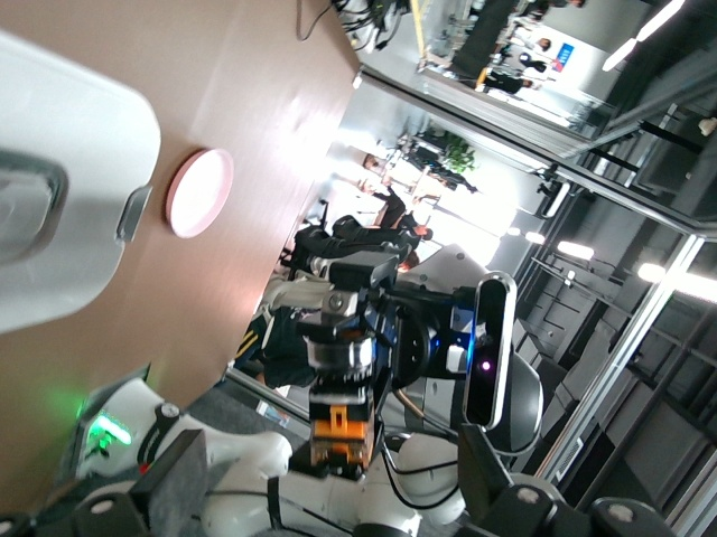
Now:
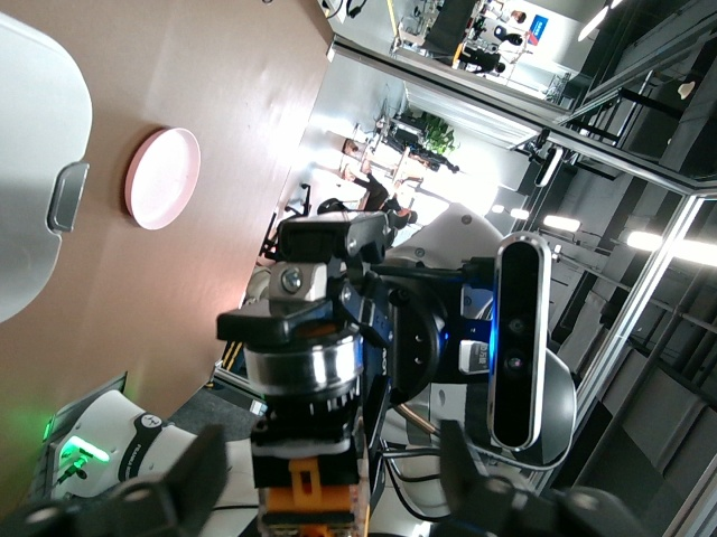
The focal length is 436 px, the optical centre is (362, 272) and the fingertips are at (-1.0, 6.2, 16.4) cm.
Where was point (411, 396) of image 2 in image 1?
[407, 384]
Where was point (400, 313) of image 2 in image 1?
[403, 324]
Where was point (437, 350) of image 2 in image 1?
[428, 352]
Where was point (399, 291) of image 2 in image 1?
[404, 308]
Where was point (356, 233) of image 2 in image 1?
[377, 272]
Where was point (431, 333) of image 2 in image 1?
[425, 340]
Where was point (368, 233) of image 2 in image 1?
[385, 271]
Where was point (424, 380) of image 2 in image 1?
[417, 374]
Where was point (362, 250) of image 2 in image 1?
[380, 282]
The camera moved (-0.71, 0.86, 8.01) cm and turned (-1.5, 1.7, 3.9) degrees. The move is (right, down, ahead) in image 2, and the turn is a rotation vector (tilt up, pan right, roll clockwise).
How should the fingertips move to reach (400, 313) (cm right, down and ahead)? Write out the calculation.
Same point in image 1: (403, 324)
Lens distortion: small
Without the rotation = (403, 324) rotated by (1.5, -1.7, -3.9) degrees = (393, 310)
Shift in x = 393 - 400 = -7 px, too small to triangulate
Depth by eye ~ 24.0 cm
Right of the camera = (x - centre x) * depth / focal length = (400 - 362) * 24.0 / 436 = 2.1 cm
Down from the camera = (y - centre y) * depth / focal length = (313 - 272) * 24.0 / 436 = 2.3 cm
From the fingertips = (right, down, depth) - fingertips = (2.1, 2.3, 24.0) - (-1.0, 6.2, 16.4) = (3.1, -3.9, 7.6) cm
If I closed now, would that point be between the fingertips? no
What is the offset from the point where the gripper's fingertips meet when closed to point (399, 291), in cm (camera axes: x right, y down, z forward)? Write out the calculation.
Same point in image 1: (404, 308)
Lens distortion: small
Without the rotation = (404, 308) rotated by (1.5, -1.7, -3.9) degrees = (393, 294)
Shift in x = 393 - 399 = -6 px, too small to triangulate
Depth by eye ~ 23.9 cm
Right of the camera = (x - centre x) * depth / focal length = (399 - 362) * 23.9 / 436 = 2.0 cm
Down from the camera = (y - centre y) * depth / focal length = (291 - 272) * 23.9 / 436 = 1.0 cm
From the fingertips = (right, down, depth) - fingertips = (2.0, 1.0, 23.9) - (-1.0, 6.2, 16.4) = (3.0, -5.2, 7.5) cm
If I closed now, would that point be between the fingertips? no
